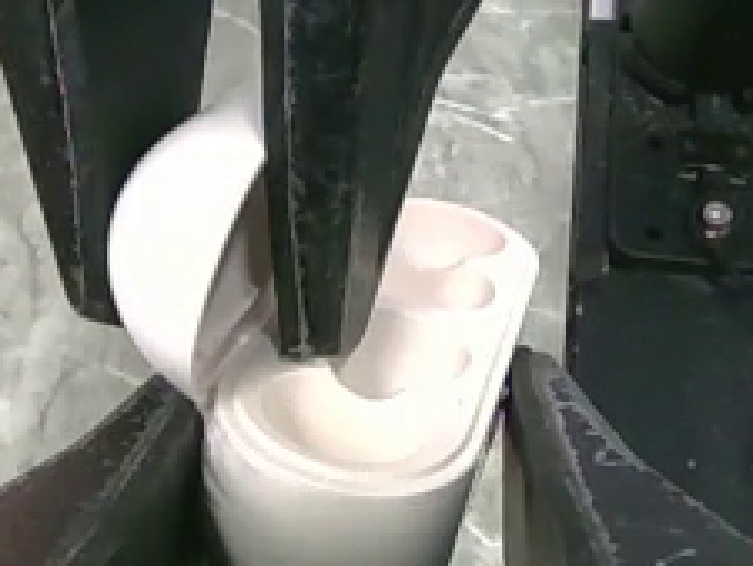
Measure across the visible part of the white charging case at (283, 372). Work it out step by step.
True size ≈ 3.4 cm
Opposite edges: (116, 288), (477, 471)
Size in pixels = √((477 − 116)² + (471 − 288)²) = 405 px
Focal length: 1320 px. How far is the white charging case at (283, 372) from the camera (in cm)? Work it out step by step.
Depth = focal length × true size ÷ size in pixels = 1320 × 3.4 ÷ 405 = 11.1 cm
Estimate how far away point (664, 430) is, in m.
0.41
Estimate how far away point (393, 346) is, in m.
0.12
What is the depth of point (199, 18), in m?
0.14
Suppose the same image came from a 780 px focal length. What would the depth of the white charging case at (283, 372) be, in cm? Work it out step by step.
Depth = focal length × true size ÷ size in pixels = 780 × 3.4 ÷ 405 = 6.5 cm
